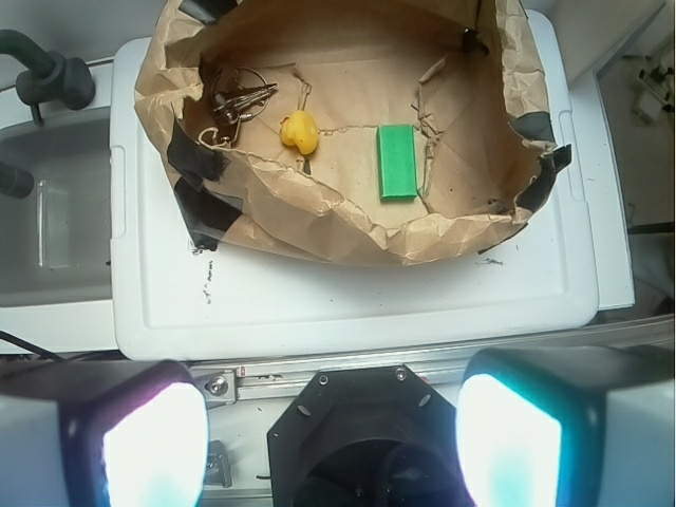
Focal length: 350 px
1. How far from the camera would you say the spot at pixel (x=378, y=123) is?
~299 millimetres
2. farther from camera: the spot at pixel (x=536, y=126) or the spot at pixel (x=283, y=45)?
the spot at pixel (x=283, y=45)
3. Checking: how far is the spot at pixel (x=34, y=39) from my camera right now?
~289 millimetres
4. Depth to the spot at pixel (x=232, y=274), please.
~289 millimetres
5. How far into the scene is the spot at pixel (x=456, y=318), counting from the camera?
~282 millimetres
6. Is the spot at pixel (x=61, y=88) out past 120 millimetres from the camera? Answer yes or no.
yes
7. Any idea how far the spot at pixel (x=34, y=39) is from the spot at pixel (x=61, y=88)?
~59 millimetres
